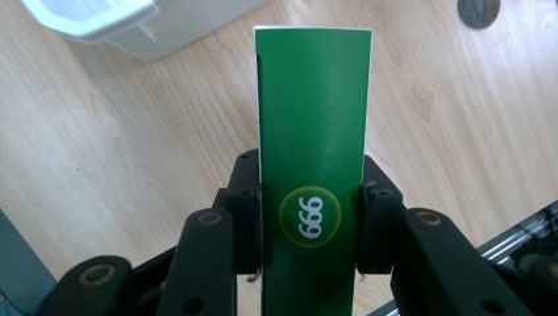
Q: how much further back is the point at 174,54 compared to the point at 358,55
Use millimeters.
A: 191 mm
Q: what depth is the point at 294,123 at
Use millimeters.
A: 78 mm
Q: Tell me how far into the scene the point at 167,77 sits, measured from the camera. Use millimeters.
A: 267 mm
Q: Which of the point at 211,38 and the point at 546,148 is at the front, depth-wise?
A: the point at 211,38
